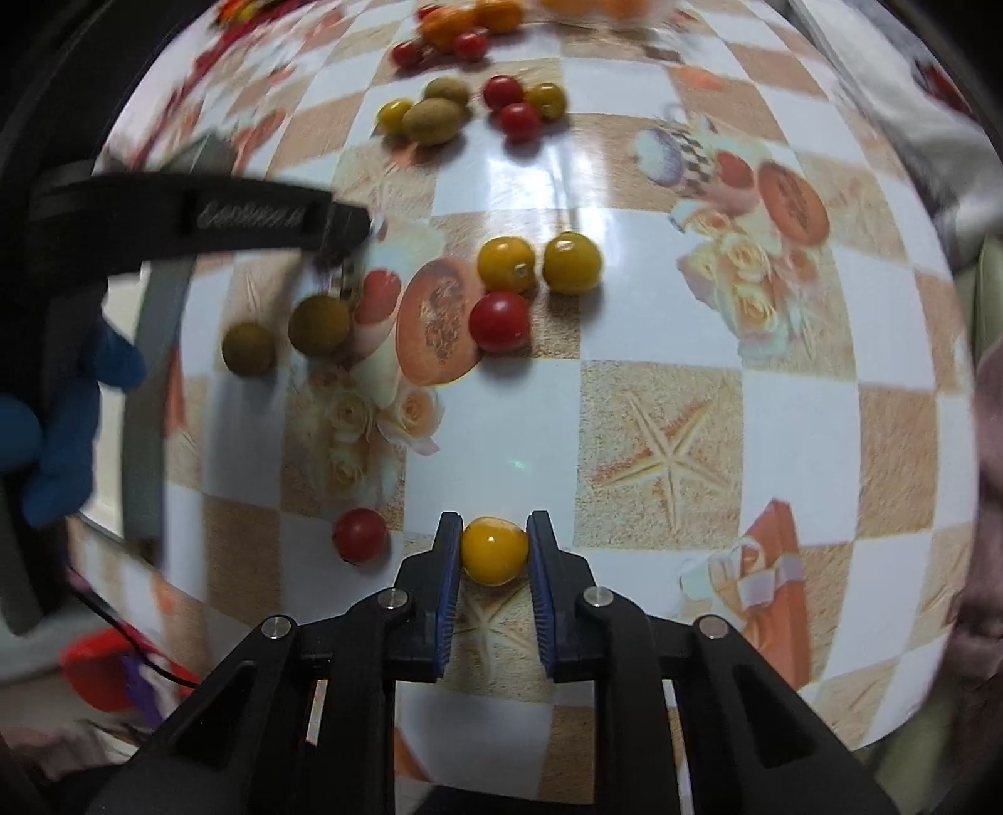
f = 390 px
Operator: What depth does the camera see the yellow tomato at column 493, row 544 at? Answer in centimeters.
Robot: About 10.8 cm.
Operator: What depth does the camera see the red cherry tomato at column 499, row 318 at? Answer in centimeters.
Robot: About 12.2 cm.
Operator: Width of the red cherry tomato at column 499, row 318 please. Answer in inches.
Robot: About 0.8 in.
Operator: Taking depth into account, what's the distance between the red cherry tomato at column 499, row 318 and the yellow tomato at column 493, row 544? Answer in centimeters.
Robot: About 7.1 cm.
